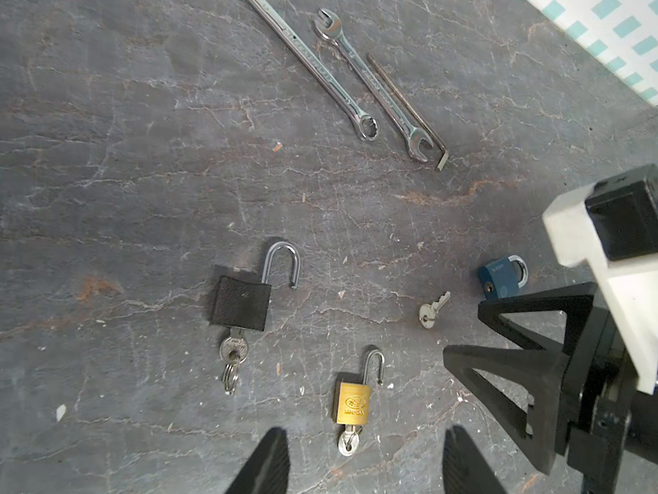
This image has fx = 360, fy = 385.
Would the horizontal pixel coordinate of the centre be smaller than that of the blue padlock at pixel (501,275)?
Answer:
yes
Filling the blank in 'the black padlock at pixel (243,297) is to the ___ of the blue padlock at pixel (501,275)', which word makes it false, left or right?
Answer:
right
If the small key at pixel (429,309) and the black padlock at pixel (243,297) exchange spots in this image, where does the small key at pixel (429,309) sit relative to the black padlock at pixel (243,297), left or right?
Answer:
left
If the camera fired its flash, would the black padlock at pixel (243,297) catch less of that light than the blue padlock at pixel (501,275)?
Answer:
no
